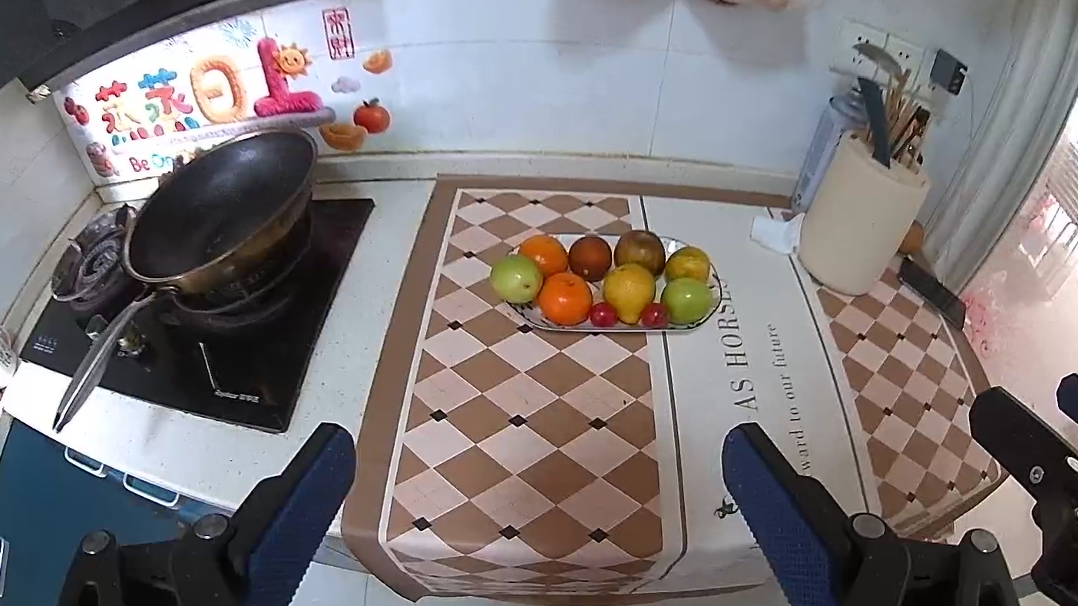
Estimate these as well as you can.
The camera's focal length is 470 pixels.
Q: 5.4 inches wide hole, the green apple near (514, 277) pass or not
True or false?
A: true
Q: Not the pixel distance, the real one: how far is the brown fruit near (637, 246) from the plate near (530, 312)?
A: about 5.9 inches
